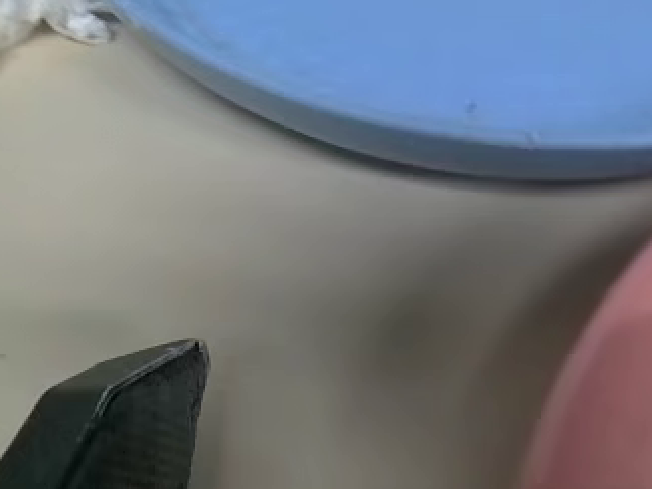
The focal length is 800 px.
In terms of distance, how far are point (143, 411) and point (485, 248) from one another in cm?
8.1

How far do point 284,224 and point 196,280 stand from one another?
1.9 centimetres

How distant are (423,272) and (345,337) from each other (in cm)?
1.9

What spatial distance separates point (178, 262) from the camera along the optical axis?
5.58 inches

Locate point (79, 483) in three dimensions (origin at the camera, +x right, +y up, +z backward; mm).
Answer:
(-20, -20, -65)

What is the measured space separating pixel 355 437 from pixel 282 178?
0.055m

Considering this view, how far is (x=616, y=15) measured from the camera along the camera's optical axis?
0.180 meters

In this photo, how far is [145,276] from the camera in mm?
140

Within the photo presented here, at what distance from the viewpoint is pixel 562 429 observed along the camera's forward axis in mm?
102

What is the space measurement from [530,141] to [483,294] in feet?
0.090

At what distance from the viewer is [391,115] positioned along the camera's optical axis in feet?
0.437

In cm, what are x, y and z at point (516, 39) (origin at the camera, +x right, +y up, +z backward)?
(4.1, 4.4, -17.3)

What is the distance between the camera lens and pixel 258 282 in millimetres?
139

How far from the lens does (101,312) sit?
5.33 inches

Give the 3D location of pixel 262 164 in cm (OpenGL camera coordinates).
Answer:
(-1.2, 1.5, -15.7)

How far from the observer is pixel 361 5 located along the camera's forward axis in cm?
17.8

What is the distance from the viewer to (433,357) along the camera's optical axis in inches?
5.10

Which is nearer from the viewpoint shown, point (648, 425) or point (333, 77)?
point (648, 425)

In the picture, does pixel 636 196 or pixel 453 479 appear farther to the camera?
pixel 636 196

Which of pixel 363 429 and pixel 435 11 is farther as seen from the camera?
pixel 435 11
